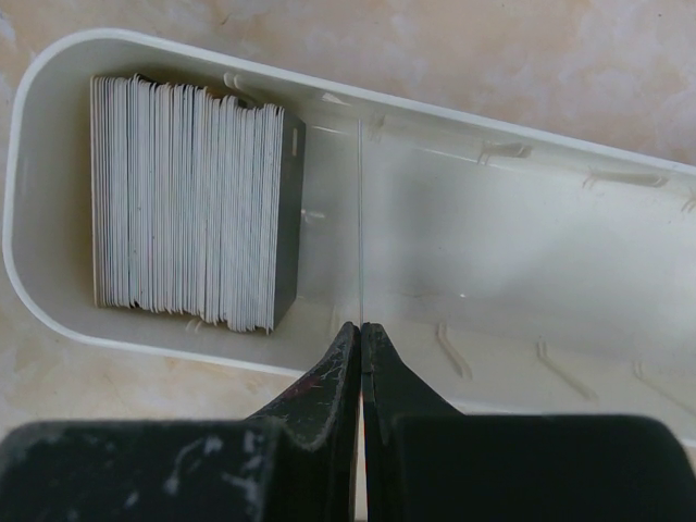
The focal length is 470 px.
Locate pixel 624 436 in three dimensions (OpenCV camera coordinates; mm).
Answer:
(20, 13, 32)

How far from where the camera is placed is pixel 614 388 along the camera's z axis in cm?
24.1

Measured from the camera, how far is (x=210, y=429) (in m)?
0.03

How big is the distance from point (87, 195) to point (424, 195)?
0.475 feet

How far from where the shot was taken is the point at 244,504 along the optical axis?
1.19 inches

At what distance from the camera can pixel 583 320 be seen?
24.3 centimetres

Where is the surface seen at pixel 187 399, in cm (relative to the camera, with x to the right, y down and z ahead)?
(-8.5, 7.4, 25.3)

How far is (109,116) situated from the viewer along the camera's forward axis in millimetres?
173

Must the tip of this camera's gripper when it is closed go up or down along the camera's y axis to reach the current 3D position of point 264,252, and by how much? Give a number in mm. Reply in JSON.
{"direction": "up", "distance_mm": 25}

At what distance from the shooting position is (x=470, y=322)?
243mm

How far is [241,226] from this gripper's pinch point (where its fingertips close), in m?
0.06

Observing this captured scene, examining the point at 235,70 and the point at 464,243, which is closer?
the point at 235,70

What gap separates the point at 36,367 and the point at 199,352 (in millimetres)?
141

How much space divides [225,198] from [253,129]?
1.07 inches

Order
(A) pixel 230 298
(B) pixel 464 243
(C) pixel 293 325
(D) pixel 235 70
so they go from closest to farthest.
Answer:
(D) pixel 235 70 → (A) pixel 230 298 → (C) pixel 293 325 → (B) pixel 464 243

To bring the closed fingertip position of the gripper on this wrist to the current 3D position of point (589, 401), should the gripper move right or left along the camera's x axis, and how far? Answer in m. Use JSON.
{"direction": "right", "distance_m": 0.118}

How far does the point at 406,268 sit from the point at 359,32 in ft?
0.38

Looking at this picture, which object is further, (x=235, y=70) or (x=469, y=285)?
(x=469, y=285)

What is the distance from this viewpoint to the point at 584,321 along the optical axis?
0.24 m

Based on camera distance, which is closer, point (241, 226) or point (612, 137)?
point (241, 226)

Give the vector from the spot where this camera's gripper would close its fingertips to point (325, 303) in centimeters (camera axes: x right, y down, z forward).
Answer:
(-1.6, 0.0, 9.2)

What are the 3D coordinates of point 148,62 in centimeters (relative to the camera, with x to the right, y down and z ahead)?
(-6.8, -6.7, 16.3)

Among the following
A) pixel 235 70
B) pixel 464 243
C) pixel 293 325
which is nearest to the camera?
pixel 235 70

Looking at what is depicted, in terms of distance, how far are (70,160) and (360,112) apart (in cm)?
11.2

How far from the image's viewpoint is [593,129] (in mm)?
226

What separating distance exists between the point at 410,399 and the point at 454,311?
16.5 centimetres

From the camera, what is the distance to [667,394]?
0.23 metres
